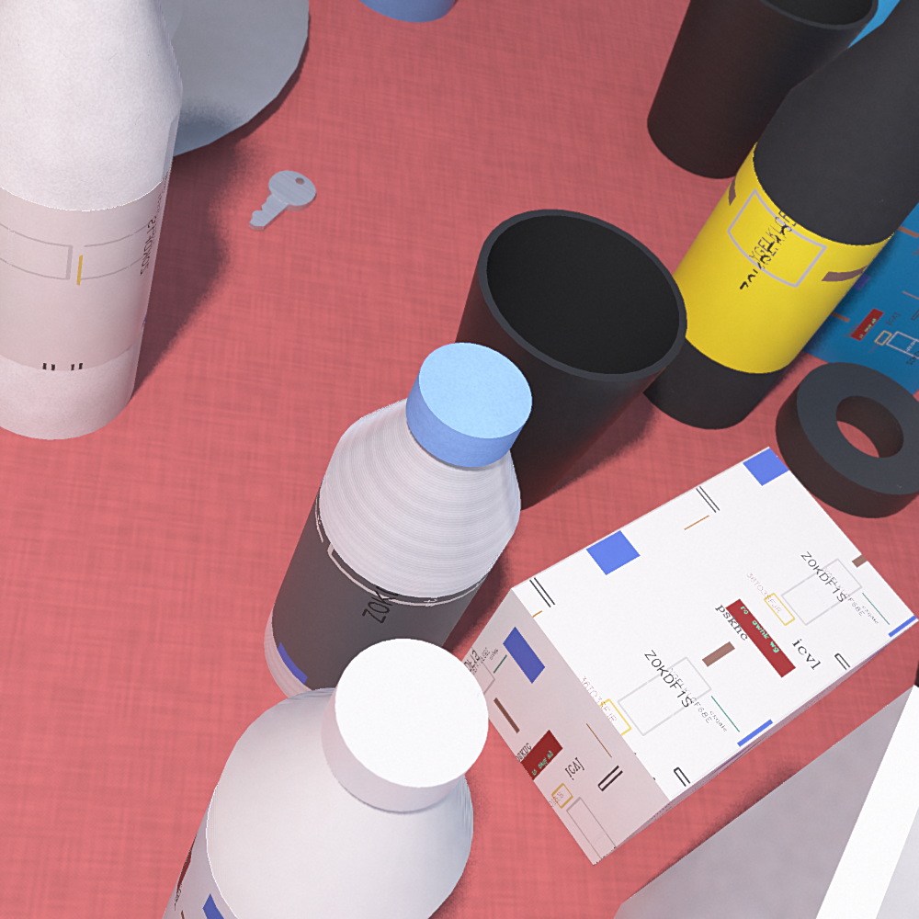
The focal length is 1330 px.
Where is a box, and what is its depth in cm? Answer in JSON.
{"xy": [678, 647], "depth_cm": 41.8}
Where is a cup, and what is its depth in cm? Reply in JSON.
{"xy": [575, 321], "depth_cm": 49.2}
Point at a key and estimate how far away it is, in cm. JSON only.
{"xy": [283, 198], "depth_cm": 55.8}
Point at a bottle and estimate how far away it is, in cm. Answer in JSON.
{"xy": [345, 798], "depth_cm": 25.9}
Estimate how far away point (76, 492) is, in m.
0.456
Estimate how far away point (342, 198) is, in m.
0.574
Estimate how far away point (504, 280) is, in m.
0.474
